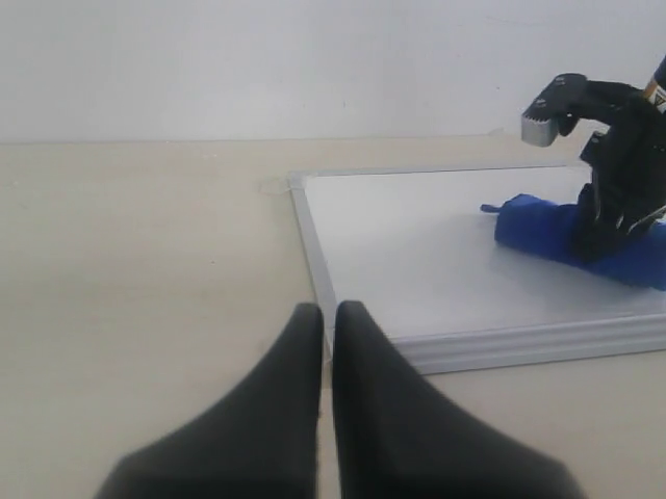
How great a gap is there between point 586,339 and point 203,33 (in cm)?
51.4

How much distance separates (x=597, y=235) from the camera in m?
0.41

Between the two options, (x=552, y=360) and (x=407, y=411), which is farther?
(x=552, y=360)

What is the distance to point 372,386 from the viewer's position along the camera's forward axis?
80 mm

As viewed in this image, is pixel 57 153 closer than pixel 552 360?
No

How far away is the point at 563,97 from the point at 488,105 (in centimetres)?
37.6

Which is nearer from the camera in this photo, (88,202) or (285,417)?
(285,417)

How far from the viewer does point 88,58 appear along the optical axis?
0.61m

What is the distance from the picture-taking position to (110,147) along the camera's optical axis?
0.66m

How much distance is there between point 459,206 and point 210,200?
263 millimetres

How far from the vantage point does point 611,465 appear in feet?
0.97

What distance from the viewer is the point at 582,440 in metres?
0.31

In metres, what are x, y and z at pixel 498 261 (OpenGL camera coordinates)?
(0.148, -0.031, -0.453)

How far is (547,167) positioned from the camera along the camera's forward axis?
643 millimetres

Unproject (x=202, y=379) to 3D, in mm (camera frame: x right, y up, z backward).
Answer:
(-85, -102, -341)

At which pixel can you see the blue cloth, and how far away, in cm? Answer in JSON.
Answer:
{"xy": [545, 234], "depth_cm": 44.6}

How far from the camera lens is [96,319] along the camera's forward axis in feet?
1.27

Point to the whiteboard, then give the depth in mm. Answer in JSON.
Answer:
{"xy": [416, 260], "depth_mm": 448}

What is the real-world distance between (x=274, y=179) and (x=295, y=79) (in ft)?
0.50
